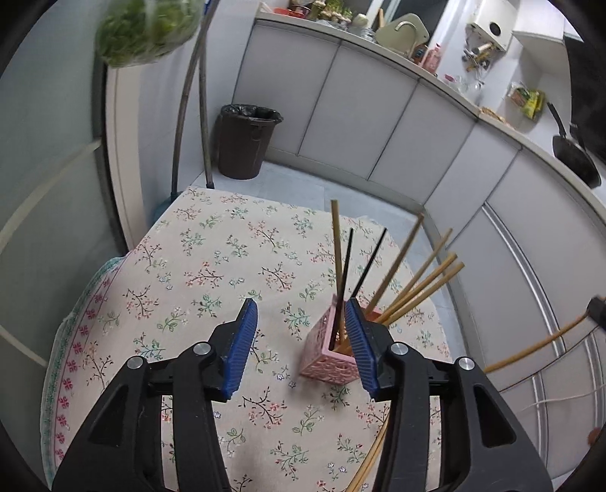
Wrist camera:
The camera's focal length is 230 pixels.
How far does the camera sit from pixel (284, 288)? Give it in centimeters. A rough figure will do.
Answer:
36
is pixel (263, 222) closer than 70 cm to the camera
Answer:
Yep.
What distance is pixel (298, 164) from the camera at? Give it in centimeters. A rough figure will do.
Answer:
120
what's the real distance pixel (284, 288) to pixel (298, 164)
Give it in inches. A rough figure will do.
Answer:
39
